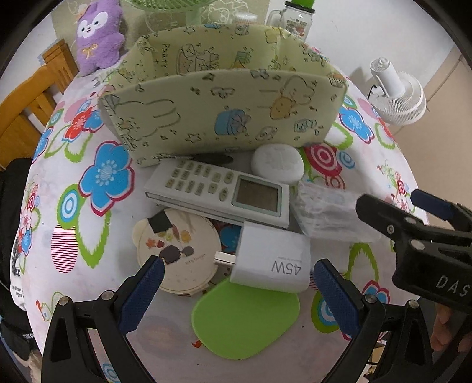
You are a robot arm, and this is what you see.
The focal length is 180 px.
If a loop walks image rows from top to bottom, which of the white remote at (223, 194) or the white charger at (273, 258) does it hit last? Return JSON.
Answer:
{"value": "the white charger"}
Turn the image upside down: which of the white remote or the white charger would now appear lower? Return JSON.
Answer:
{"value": "the white remote"}
